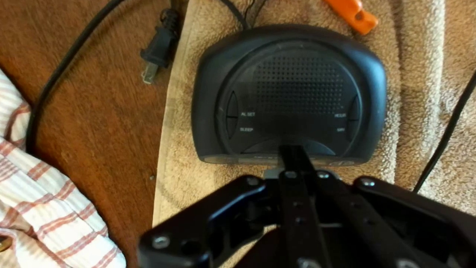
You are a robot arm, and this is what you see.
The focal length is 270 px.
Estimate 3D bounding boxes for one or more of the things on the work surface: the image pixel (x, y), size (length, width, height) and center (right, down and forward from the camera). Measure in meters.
1. black power plug: [158, 54]; [0.054, 0.019, 0.018]; [-0.055, -0.063, 0.200] m

